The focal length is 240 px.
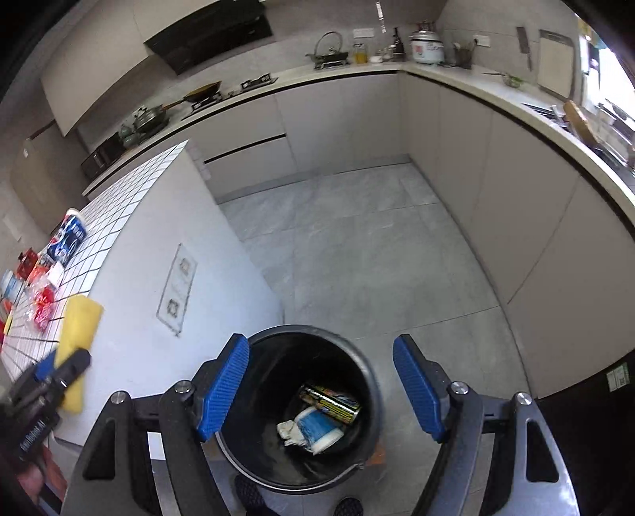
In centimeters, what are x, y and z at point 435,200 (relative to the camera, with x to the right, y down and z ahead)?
(73.9, -46.6, 138.0)

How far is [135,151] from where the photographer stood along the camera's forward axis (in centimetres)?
133.5

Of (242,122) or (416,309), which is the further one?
(242,122)

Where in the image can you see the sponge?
(77, 330)

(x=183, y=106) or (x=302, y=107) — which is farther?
(x=183, y=106)

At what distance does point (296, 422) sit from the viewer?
1.421ft

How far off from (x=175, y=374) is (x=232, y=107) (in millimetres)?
1567

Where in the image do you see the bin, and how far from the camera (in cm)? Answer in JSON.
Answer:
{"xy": [302, 413], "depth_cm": 44.9}

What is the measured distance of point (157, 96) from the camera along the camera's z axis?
1375 millimetres

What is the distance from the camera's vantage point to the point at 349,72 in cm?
113.0

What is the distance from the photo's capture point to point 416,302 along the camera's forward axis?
1.02 m

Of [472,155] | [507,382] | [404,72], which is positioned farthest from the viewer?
[404,72]

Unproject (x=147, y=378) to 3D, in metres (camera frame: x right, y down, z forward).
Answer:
(-0.282, 0.172, 0.299)

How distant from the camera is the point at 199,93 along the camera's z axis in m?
1.25

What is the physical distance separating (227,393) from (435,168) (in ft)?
5.00

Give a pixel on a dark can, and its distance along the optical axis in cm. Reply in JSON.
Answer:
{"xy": [330, 403], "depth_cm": 42.6}

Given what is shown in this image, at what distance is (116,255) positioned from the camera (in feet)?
0.88

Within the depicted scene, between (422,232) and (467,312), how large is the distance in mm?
524

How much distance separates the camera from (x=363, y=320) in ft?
3.40

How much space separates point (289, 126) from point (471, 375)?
1727 millimetres
